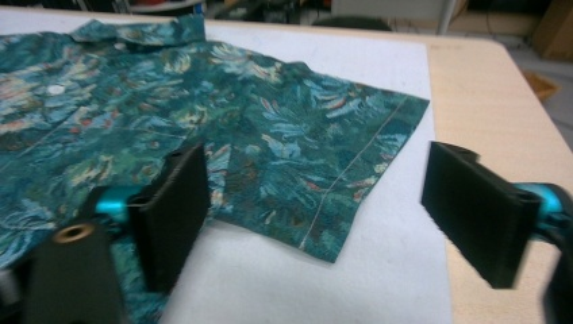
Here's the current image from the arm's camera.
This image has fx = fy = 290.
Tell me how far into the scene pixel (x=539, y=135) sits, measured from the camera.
24.4 centimeters
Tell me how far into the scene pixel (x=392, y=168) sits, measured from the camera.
20.0 centimeters
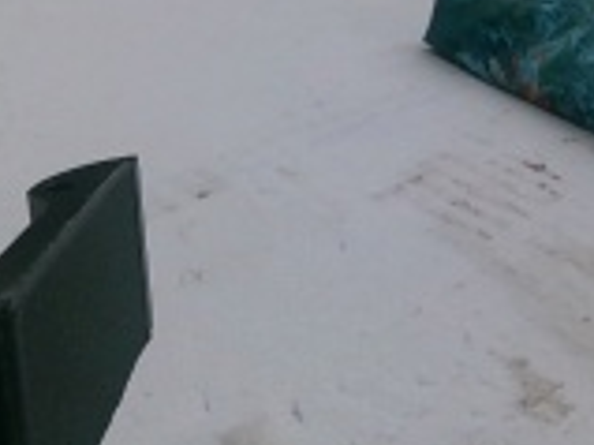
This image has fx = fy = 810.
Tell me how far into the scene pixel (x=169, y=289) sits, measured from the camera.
22.4 centimeters
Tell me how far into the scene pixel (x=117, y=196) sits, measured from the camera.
9.6 centimeters
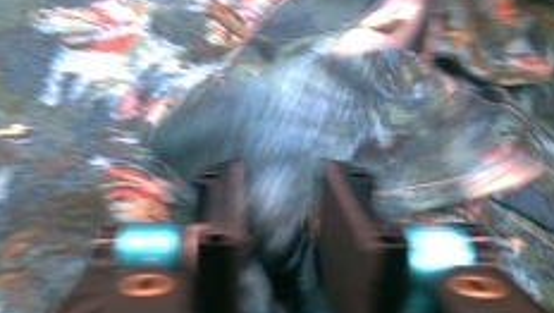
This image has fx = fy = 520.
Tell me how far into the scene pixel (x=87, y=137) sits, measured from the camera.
15.3 centimeters
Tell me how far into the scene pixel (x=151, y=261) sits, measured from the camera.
8.4 centimeters
